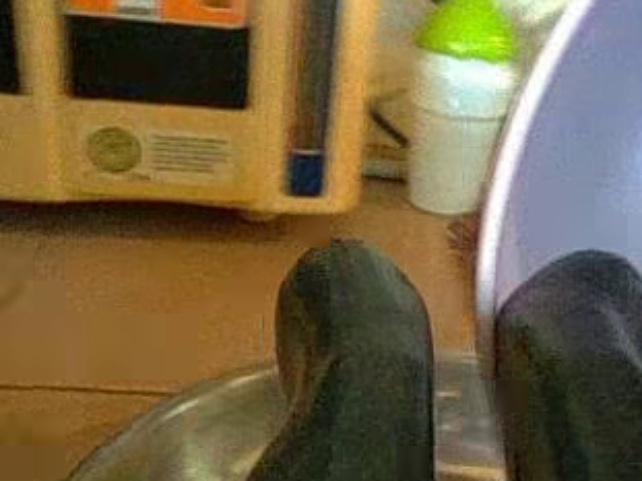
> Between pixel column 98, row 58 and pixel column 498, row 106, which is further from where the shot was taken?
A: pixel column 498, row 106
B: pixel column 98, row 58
A
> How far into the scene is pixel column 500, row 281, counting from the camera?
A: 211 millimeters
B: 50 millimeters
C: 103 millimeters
C
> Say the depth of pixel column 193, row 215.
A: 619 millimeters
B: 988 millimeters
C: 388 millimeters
C
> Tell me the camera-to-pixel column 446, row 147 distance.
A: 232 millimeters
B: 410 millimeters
B
